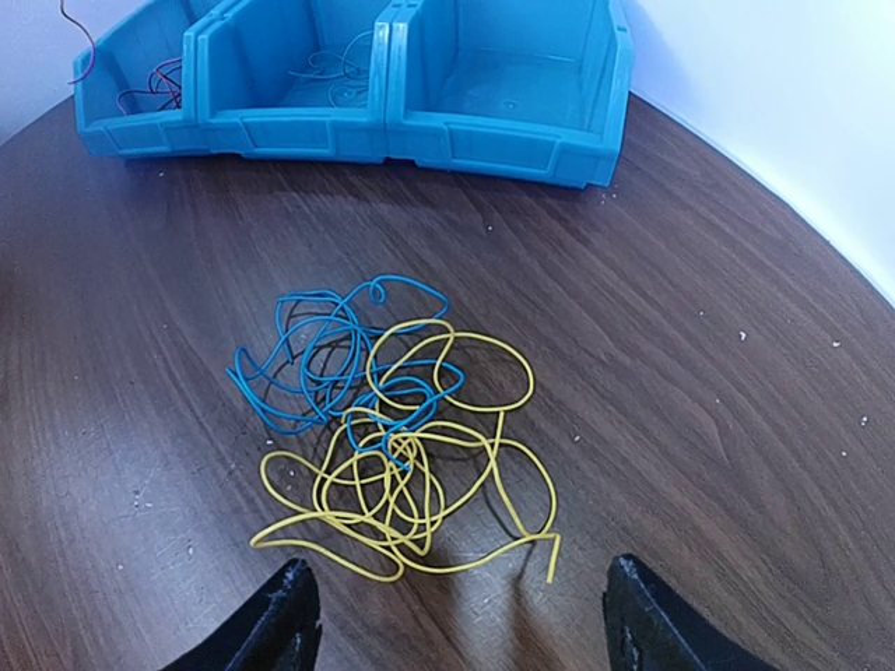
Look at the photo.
I want to touch the blue bin at [508, 87]. How should I move, in my own frame? Roughly is fine. Reply in plain English.
Travel 2in right, 5in up and 15in forward.
